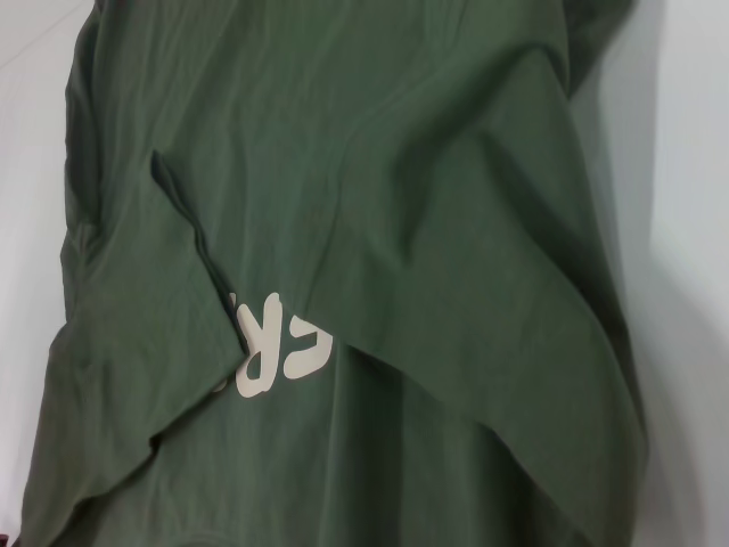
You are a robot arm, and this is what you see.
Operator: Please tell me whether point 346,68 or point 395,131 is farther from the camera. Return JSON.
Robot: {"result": "point 346,68"}
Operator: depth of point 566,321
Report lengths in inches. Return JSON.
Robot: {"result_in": 8.5}
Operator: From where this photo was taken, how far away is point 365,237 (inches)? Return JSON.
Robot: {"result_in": 10.9}
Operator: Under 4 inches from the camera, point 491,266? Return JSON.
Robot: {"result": false}
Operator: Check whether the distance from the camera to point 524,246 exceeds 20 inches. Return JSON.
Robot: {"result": false}
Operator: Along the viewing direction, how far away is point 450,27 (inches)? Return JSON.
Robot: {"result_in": 11.7}
